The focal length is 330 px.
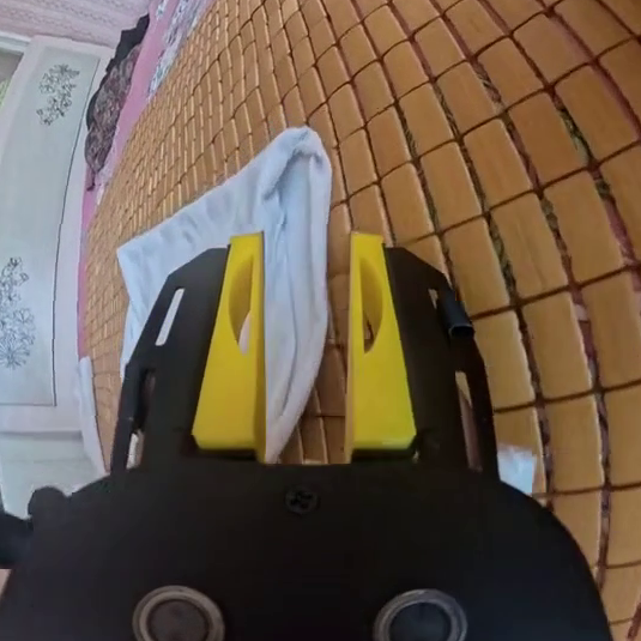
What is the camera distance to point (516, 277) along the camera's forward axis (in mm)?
143

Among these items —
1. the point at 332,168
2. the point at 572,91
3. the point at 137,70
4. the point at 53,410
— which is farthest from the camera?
the point at 53,410

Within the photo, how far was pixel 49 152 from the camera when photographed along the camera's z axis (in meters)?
1.207

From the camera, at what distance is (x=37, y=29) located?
3.393 feet

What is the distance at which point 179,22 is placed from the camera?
0.568 meters

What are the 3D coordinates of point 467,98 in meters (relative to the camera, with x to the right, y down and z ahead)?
(0.085, -0.116, 0.148)

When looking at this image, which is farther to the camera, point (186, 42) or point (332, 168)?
point (186, 42)

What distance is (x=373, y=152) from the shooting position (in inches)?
7.72

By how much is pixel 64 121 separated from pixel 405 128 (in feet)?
6.520

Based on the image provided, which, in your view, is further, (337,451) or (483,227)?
(337,451)

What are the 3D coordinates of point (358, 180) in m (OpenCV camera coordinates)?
(0.026, -0.090, 0.205)

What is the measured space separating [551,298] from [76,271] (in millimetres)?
1717

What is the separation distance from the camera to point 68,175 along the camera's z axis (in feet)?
4.193

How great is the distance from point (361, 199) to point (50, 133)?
193.3cm

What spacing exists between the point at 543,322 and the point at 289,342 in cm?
16.4

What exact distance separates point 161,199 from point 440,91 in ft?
1.599

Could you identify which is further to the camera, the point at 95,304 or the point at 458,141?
the point at 95,304

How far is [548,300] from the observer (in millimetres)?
134

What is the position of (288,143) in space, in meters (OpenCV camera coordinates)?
(-0.024, -0.135, 0.233)

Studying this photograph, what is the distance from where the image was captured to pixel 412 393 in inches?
2.86

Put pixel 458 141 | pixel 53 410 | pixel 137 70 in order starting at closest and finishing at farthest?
pixel 458 141
pixel 137 70
pixel 53 410

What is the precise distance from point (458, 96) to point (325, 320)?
6.36 inches

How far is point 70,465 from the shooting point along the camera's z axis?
48.27 inches
